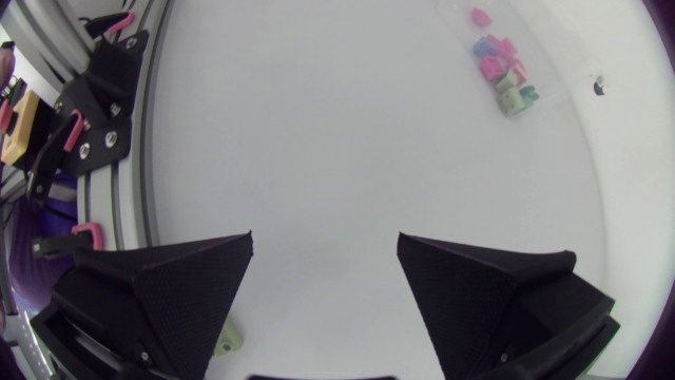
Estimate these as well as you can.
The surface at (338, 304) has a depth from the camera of 18cm.
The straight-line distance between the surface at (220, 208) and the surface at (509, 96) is 38cm.
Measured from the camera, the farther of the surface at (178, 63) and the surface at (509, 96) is the surface at (509, 96).
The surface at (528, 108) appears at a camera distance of 25cm.
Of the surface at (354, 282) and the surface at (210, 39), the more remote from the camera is the surface at (210, 39).
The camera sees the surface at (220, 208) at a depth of 19cm.
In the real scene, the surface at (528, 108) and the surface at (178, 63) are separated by 47cm, point to point.
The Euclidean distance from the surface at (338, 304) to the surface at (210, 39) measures 32cm.
